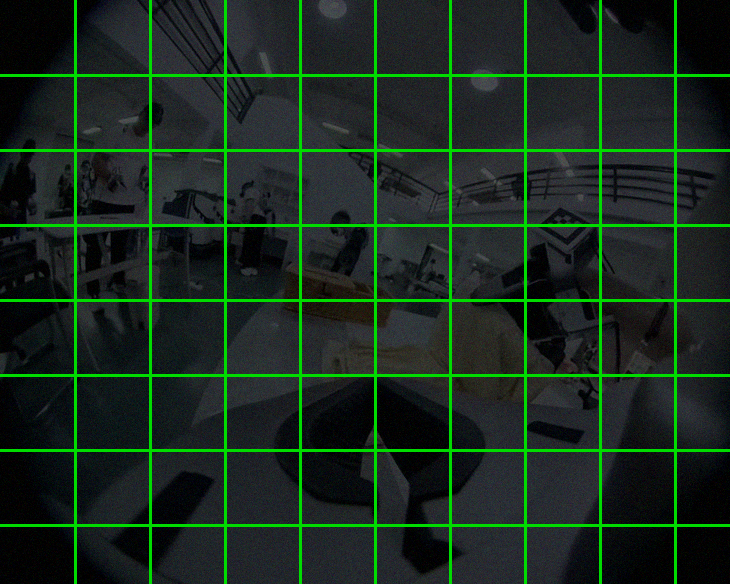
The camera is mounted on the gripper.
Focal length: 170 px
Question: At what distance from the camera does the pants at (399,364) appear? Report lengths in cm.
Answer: 29

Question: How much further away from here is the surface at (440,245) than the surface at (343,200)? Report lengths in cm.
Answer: 338

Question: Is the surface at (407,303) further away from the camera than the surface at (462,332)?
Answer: Yes.

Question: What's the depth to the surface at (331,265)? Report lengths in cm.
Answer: 357

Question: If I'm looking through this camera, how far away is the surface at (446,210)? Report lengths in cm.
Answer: 451

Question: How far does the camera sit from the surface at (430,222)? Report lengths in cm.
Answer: 531

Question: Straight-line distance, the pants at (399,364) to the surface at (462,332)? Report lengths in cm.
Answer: 12

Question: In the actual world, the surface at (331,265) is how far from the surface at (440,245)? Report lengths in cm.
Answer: 518

